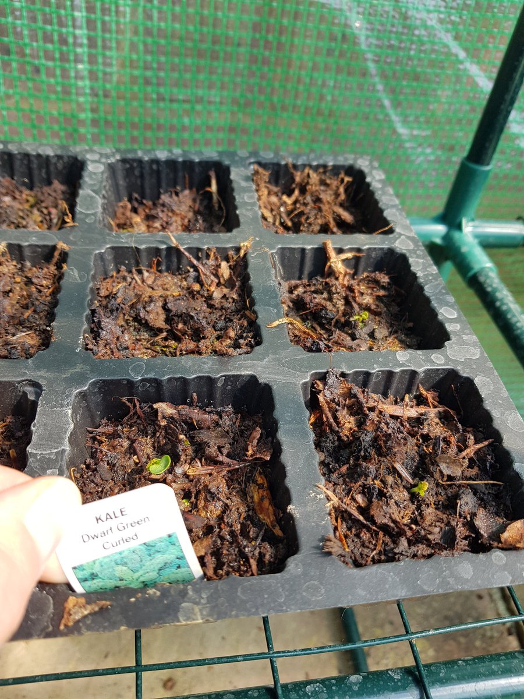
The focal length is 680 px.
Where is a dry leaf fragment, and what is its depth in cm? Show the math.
Pixel: (264, 502)
Edges: (255, 473), (276, 535)
Apparent size = √((276 - 255)² + (535 - 473)²) = 65 px
True size ≈ 1.5 cm
Depth = focal length × true size / apparent size = 680 × 1.5 / 65 = 15.7 cm
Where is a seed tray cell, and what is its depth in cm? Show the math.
Pixel: (372, 262)
Edges: (279, 247), (448, 332)
Apparent size = √((448 - 279)² + (332 - 247)²) = 189 px
True size ≈ 5.8 cm
Depth = focal length × true size / apparent size = 680 × 5.8 / 189 = 20.9 cm
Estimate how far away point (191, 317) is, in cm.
19.1
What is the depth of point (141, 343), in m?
0.188
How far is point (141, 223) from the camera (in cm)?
22.6
